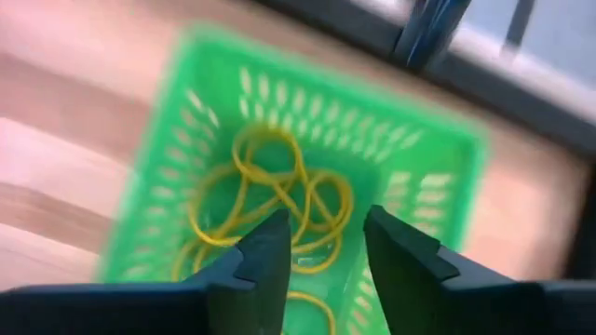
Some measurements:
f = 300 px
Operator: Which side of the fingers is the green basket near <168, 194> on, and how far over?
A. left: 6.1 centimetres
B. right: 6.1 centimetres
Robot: A
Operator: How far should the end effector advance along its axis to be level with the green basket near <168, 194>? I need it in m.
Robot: 0.005 metres
